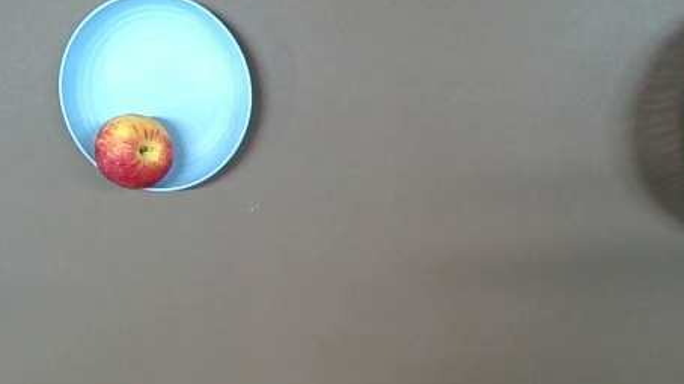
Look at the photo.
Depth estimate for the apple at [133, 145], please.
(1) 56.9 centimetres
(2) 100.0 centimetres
1
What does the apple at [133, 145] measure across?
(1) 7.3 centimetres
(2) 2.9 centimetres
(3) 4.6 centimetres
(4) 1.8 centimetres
1
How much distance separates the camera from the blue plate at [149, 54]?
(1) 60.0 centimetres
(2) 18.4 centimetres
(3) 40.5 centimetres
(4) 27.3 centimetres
1
